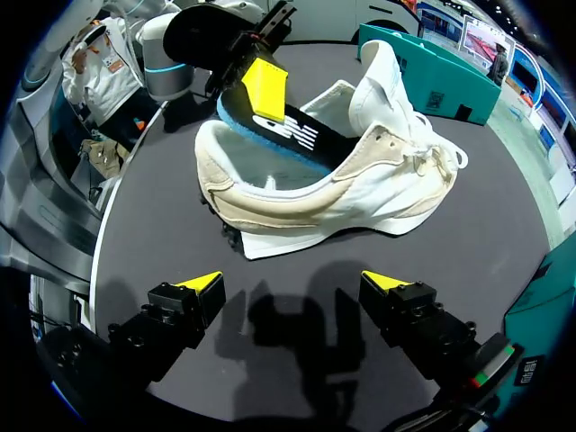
measured distance the spot at (x=267, y=122) to the shoe at pixel (x=360, y=194): 73 millimetres
the shoe at pixel (x=360, y=194) z-depth: 119 millimetres
the spot at (x=355, y=85) depth from viewpoint: 349 millimetres
the spot at (x=173, y=261) camera distance: 185 millimetres
direct distance the spot at (x=355, y=85)–the spot at (x=173, y=261): 468 millimetres
camera-to-spot at (x=391, y=190) distance: 129 millimetres
